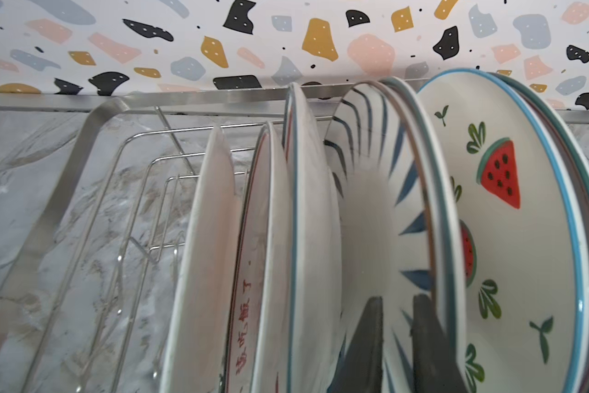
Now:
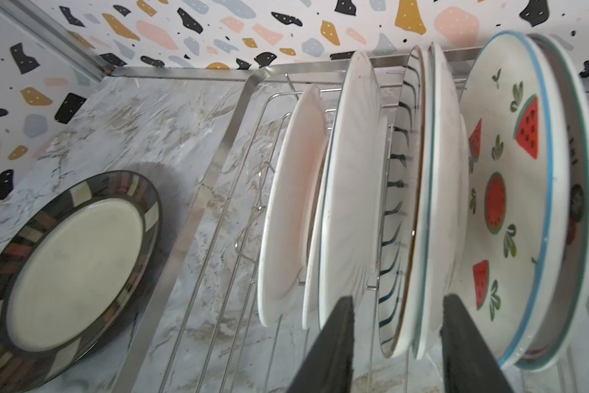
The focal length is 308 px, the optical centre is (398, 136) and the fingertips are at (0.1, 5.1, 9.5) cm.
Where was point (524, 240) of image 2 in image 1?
[512, 300]
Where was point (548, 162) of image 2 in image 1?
[569, 221]
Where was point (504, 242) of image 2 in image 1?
[480, 299]
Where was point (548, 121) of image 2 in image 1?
[558, 172]
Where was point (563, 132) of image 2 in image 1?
[570, 184]
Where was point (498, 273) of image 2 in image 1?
[475, 337]
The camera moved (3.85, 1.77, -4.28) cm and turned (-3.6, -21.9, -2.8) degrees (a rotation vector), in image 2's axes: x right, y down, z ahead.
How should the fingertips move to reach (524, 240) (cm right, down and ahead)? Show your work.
Match in image 1: (512, 300)
Lens distortion: small
Without the rotation = (512, 300) rotated by (3.6, 21.9, 2.8) degrees = (658, 323)
Parallax in x = 658 − 524 = 134 px
Pixels from centre = 658 − 398 = 260 px
Depth = (focal length × move right − pixels from centre × move ahead) / parallax = (308 × 3.85 − 260 × (-4.28)) / 134 = (1185.8 − (-1112.8)) / 134 = 2298.6 / 134 = 17.2 cm
Right of the camera ≈ 7.0 cm
Down from the camera ≈ 5.4 cm
From the fingertips = (right, down, depth) − fingertips = (7.0, 5.4, 17.2) − (0.1, 5.1, 9.5) = (6.9, 0.3, 7.7) cm
Would closing now pinch that exact spot? no
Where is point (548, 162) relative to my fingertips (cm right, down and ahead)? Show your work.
Match in image 1: (569, 221)
Lens distortion: small
Without the rotation = (569, 221) rotated by (3.6, 21.9, 2.8) degrees = (764, 243)
Parallax in x = 764 − 548 = 216 px
Pixels from centre = 764 − 398 = 366 px
Depth = (focal length × move right − pixels from centre × move ahead) / parallax = (308 × 3.85 − 366 × (-4.28)) / 216 = (1185.8 − (-1566.48)) / 216 = 2752.28 / 216 = 12.7 cm
Right of the camera = (x − centre x) × depth / focal length = (548 − 398) × 12.7 / 308 = 6.2 cm
Down from the camera = (y − centre y) × depth / focal length = (162 − 136) × 12.7 / 308 = 1.1 cm
From the fingertips = (right, down, depth) − fingertips = (6.2, 1.1, 12.7) − (0.1, 5.1, 9.5) = (6.1, -4.0, 3.2) cm
Would closing now pinch that exact spot? no
